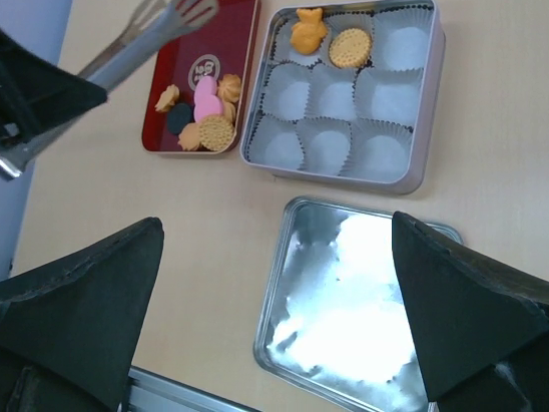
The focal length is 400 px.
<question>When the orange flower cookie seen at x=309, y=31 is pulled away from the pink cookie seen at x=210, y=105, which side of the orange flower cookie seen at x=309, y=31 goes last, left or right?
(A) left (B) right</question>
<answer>A</answer>
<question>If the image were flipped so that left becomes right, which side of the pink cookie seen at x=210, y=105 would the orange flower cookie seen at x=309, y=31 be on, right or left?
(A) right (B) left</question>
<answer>B</answer>
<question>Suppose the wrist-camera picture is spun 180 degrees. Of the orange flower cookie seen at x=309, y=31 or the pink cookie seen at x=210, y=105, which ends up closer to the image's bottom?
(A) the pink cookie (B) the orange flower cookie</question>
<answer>B</answer>
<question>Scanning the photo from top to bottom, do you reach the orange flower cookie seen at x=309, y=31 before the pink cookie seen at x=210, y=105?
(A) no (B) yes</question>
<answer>B</answer>
